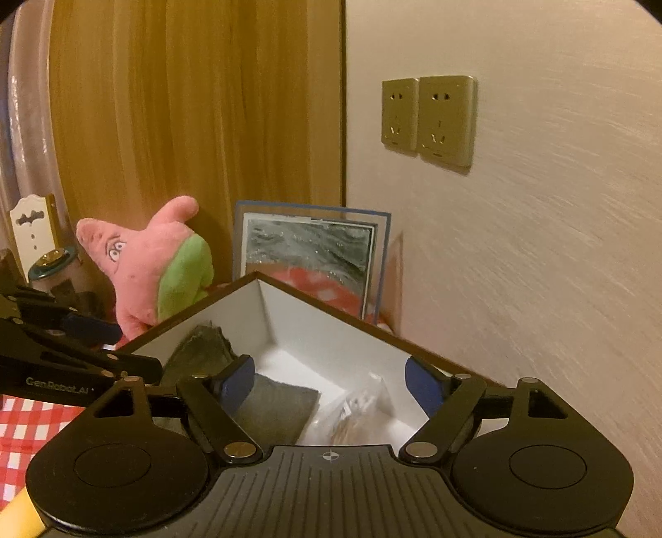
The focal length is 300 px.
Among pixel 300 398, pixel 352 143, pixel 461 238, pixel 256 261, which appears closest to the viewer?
pixel 461 238

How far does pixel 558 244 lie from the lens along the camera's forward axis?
166 mm

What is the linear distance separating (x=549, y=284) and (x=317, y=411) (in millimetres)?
264

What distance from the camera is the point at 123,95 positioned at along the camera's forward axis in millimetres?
328

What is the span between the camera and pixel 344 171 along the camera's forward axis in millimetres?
525

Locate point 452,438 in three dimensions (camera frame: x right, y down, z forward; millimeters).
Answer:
(28, 34, 61)

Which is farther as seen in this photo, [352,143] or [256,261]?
[352,143]

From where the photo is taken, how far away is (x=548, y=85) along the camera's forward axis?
0.434 feet

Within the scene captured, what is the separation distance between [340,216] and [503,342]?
0.24m

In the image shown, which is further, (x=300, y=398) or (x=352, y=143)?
(x=352, y=143)

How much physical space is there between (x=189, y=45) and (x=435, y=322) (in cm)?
52.4

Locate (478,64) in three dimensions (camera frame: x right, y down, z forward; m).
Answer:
(0.123, -0.185, 0.185)

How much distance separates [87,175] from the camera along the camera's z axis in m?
0.37

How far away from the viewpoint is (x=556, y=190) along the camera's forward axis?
158 mm

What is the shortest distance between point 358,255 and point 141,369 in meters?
0.28

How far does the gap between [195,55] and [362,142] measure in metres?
0.30

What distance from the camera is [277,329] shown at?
39.3 cm

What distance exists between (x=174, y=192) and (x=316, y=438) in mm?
418

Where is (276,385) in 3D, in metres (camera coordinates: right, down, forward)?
(-0.062, 0.115, 0.348)

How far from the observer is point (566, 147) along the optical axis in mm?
139

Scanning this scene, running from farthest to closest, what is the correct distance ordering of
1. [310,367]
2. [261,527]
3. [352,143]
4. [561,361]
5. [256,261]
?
[352,143], [256,261], [310,367], [561,361], [261,527]

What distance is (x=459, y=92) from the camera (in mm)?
212

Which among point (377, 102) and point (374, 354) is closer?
point (374, 354)
